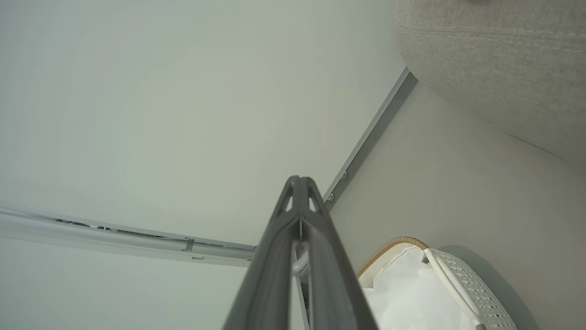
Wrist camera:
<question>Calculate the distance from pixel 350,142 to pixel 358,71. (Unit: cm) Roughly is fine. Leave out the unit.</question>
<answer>22</answer>
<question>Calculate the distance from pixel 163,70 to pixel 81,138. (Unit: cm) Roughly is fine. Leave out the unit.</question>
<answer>29</answer>
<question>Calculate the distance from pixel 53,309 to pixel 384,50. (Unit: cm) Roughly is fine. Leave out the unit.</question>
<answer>103</answer>
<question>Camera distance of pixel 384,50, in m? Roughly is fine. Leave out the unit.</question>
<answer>0.58</answer>
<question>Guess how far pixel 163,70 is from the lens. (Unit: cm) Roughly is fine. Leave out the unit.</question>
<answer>52</answer>
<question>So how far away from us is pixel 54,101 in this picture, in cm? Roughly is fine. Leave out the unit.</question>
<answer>50</answer>
